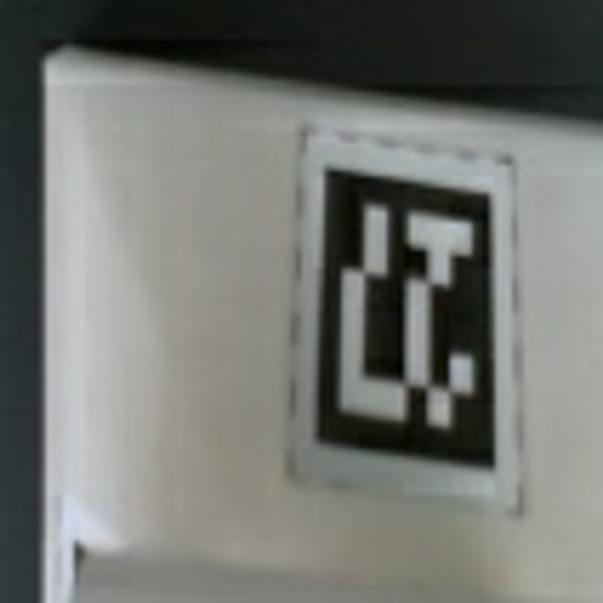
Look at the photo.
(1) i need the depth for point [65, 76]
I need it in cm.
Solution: About 10.9 cm from the camera.
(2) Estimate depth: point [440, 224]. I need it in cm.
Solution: Close to 11.2 cm.
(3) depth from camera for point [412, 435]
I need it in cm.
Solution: Close to 11.2 cm.
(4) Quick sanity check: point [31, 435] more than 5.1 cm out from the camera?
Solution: Yes.
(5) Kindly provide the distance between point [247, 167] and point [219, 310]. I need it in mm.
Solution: Looks like 10 mm.
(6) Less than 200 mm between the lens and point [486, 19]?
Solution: Yes.
